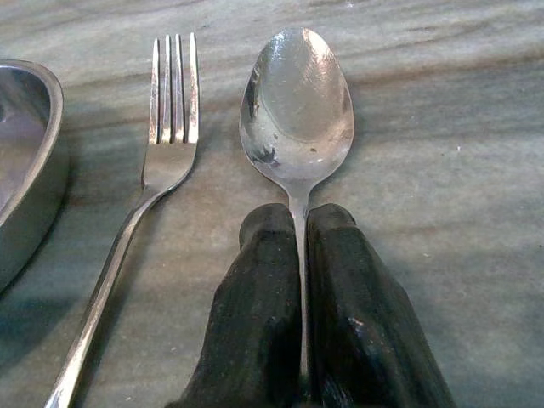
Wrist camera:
<question>Which lies at the greater depth: the spoon at 297,101 or the surface at 110,384? Reply in plain English.</question>
<answer>I'd go with the spoon at 297,101.</answer>
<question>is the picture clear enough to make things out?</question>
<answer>yes, it's a bit soft and grainy but everything is easy to make out.</answer>
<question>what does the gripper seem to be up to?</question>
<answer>it seems to be picking up or putting down a spoon by its handle.</answer>
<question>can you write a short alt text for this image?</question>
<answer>black gripper fingers around a spoon's handle, with a fork and part of a metal dish to the left on a streaky grey surface.</answer>
